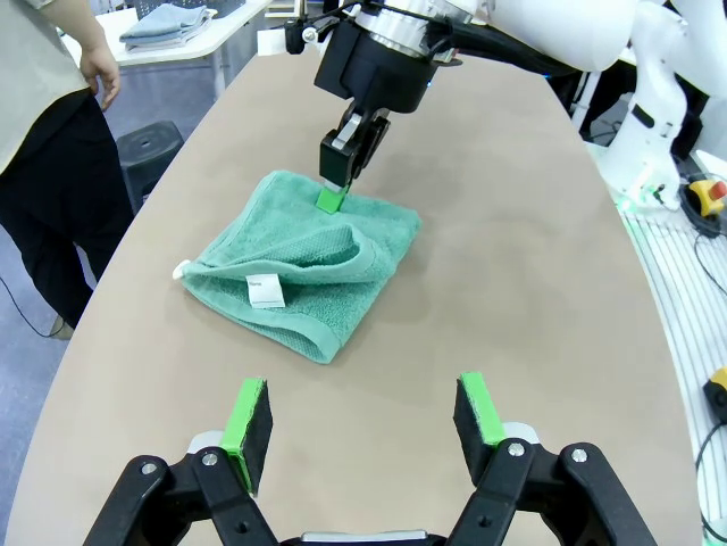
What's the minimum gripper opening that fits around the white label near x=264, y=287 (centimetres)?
2.9 centimetres wide.
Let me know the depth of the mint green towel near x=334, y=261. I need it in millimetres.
The mint green towel near x=334, y=261 sits about 364 millimetres away.
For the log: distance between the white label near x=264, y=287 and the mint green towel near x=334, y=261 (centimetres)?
The distance is about 6.6 centimetres.
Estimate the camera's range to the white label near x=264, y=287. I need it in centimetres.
Roughly 34.1 centimetres.
